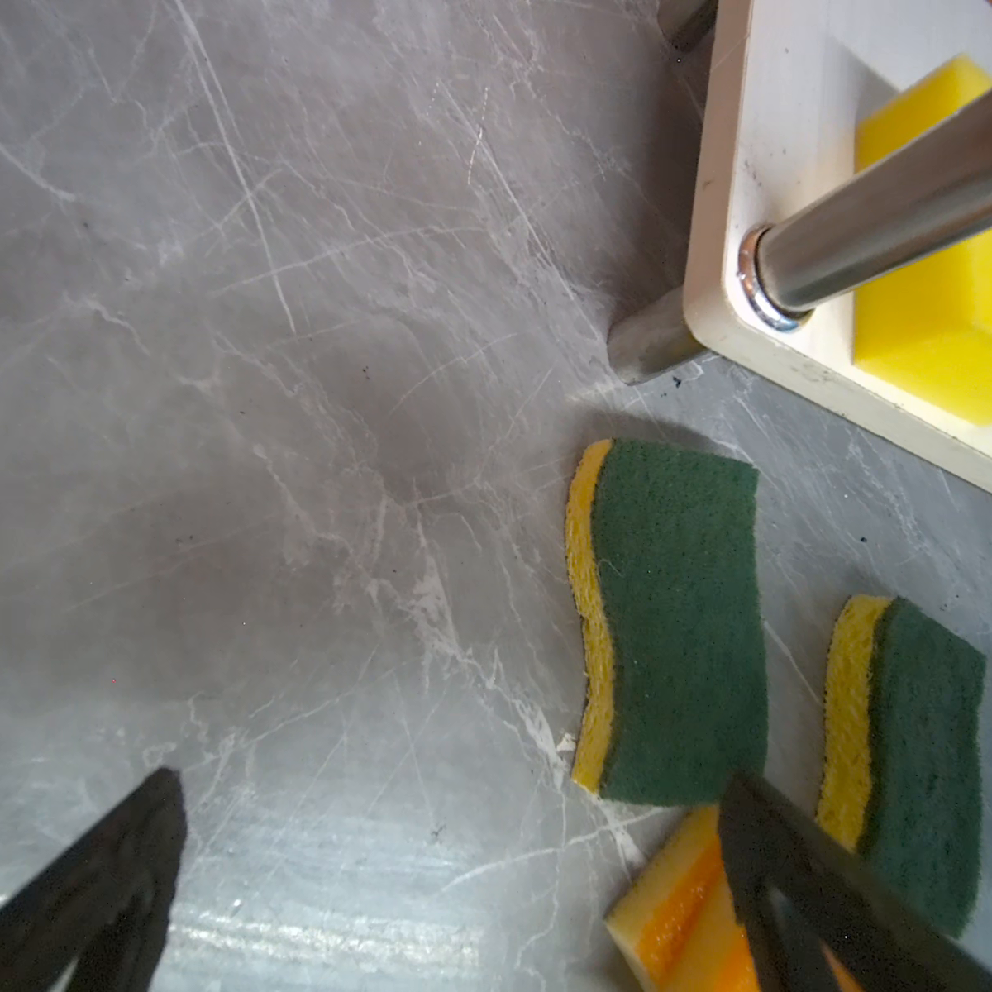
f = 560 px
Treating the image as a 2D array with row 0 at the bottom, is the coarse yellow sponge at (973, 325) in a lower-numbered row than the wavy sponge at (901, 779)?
no
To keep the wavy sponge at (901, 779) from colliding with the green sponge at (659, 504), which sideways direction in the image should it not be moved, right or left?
left
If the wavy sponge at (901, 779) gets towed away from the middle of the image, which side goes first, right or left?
right
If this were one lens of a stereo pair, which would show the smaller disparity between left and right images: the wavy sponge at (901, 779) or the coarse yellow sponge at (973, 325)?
the wavy sponge
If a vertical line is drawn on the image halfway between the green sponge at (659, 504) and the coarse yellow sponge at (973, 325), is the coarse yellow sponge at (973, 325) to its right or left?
right
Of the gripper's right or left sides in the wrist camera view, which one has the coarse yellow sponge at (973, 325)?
right
